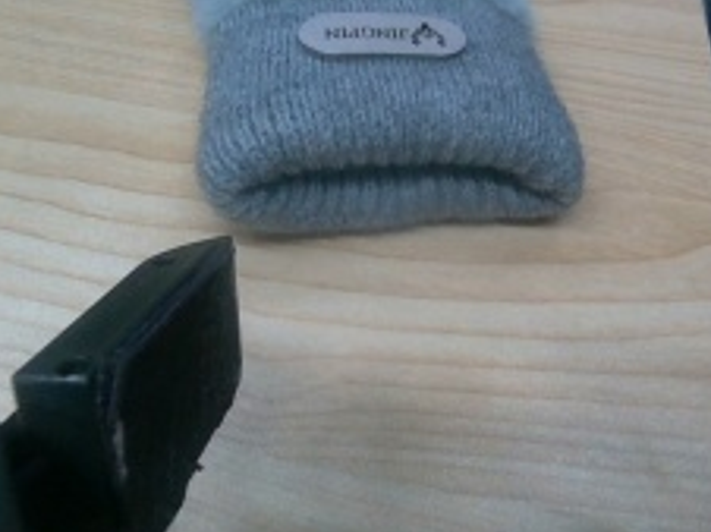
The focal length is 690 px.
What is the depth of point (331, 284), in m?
0.15
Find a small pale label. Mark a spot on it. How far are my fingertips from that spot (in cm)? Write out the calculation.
Where the fingertips would meet: at (484, 288), depth ≈ 11.2 cm
Small pale label: at (382, 33), depth ≈ 15.6 cm
Forward = object depth - fingertip depth = 15.6 - 11.2 = 4.4 cm
Right of the fingertips ≈ -2.0 cm
Down from the fingertips ≈ -5.5 cm
Total distance = √(forward² + right² + down²) = √(4.4² + (-2.0)² + (-5.5)²) = 7.3 cm
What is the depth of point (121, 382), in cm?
6.5
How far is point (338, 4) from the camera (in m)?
0.16
